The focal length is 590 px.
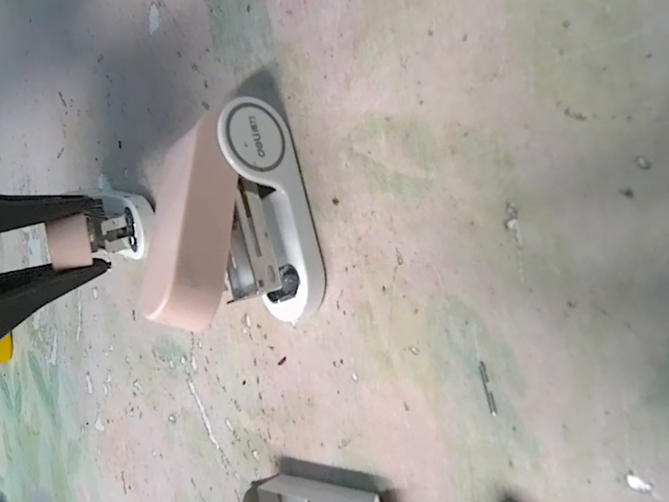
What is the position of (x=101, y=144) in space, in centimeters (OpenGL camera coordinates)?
(-12.1, 5.1, -30.9)

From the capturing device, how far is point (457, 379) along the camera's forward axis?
154 mm

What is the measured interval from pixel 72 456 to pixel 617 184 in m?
0.412

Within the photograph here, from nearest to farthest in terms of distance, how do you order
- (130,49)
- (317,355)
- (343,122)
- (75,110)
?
(343,122) < (317,355) < (130,49) < (75,110)

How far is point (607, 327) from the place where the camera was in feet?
0.402

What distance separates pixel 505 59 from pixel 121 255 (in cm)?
23.7

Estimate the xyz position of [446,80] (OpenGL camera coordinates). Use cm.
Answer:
(2.8, 3.9, -14.4)

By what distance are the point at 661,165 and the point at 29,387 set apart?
50.5 centimetres

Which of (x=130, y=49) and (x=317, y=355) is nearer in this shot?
(x=317, y=355)

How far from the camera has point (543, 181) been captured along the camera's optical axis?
129 millimetres

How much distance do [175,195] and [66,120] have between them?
0.691 feet

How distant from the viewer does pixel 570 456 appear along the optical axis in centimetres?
13.3

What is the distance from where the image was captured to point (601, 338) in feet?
0.406

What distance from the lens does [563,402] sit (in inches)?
5.21

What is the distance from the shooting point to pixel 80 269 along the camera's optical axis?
0.230m

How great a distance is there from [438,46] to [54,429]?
41.5 cm

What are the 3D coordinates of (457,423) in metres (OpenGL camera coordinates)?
(0.033, -0.043, -0.156)

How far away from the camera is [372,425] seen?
0.181m

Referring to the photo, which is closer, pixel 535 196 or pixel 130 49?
pixel 535 196

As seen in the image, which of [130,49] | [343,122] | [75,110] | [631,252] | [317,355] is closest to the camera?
[631,252]

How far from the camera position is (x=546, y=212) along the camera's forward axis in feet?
0.424

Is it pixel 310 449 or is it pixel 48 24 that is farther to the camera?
pixel 48 24

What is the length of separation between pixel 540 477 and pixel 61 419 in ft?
1.261
